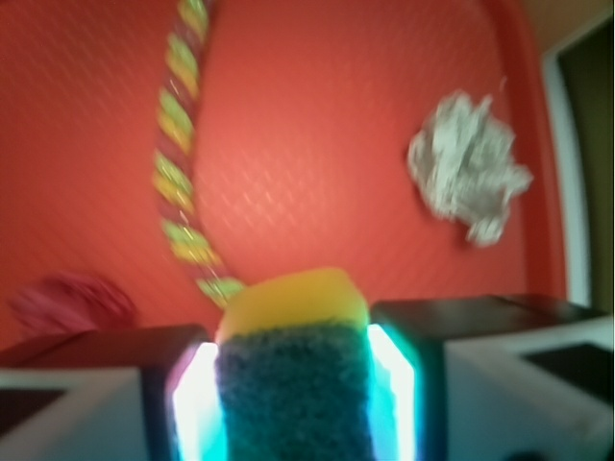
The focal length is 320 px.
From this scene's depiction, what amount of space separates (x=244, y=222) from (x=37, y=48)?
0.160m

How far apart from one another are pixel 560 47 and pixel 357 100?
126mm

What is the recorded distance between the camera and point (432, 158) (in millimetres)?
164

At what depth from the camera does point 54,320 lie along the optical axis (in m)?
0.134

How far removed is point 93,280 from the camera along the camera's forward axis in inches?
6.02

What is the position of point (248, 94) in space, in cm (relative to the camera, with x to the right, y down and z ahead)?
(-2.4, -7.9, 17.6)

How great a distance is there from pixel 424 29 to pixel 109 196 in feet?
0.689

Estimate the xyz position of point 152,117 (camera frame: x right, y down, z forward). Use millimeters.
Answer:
(-77, -64, 170)

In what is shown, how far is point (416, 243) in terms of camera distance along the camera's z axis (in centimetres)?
17.9

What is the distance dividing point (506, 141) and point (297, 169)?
0.112m

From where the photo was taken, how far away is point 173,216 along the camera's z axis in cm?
16.3

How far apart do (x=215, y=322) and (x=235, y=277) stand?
0.026m

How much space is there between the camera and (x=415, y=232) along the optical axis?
0.179 m

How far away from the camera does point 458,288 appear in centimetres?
18.0

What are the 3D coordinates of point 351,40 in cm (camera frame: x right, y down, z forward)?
(3.5, -11.5, 18.3)

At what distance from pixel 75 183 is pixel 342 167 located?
0.146 meters

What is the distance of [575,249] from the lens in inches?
7.72

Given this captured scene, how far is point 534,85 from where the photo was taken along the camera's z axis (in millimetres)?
175
